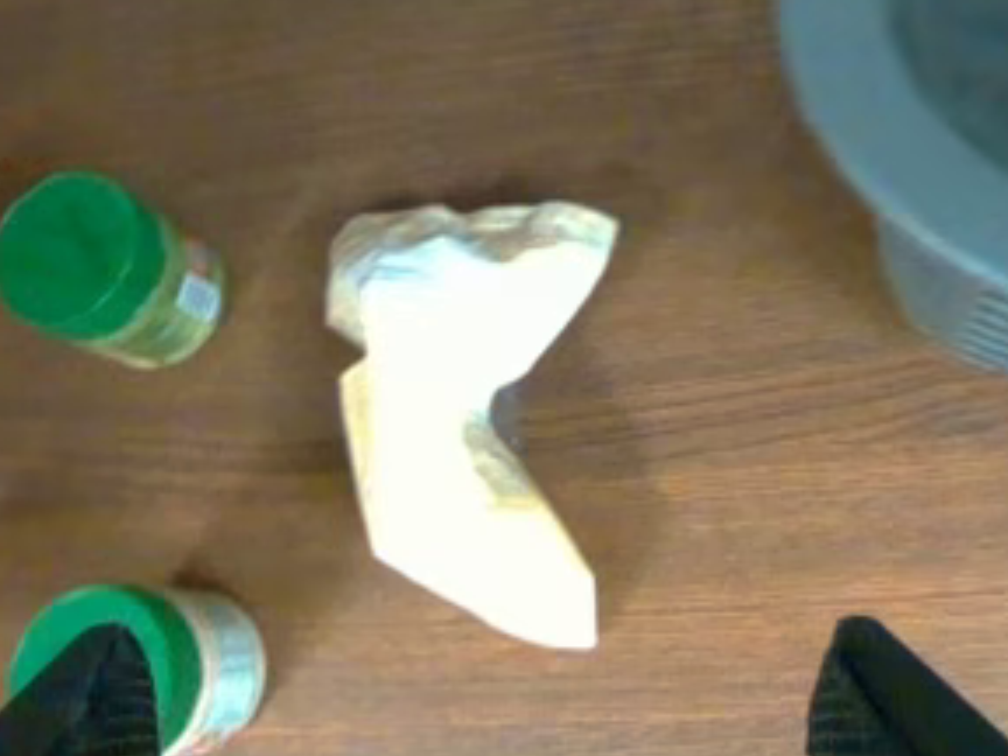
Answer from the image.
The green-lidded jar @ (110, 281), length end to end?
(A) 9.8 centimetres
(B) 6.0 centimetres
(A)
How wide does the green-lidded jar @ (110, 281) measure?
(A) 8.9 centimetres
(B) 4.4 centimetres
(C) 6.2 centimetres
(C)
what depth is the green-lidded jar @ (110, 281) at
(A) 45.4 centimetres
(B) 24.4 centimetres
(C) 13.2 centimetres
(A)
